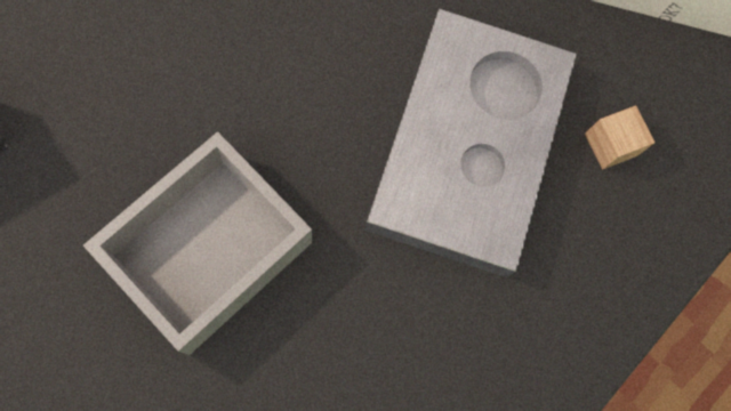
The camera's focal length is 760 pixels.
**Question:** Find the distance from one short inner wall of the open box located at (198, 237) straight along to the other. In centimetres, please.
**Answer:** 7.0

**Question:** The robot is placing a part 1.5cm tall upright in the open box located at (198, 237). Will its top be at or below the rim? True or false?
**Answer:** True

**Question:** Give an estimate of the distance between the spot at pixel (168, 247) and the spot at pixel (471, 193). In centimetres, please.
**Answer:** 15.1

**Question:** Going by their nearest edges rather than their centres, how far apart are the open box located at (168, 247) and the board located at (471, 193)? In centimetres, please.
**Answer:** 2.8

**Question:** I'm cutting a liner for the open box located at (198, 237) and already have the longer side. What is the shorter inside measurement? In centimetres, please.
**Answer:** 5.5

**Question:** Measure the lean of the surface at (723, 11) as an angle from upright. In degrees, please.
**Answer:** 0

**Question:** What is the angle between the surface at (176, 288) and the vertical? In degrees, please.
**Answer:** 90

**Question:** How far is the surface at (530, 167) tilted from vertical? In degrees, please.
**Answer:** 90

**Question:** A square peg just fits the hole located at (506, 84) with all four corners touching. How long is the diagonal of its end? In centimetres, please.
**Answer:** 3.8

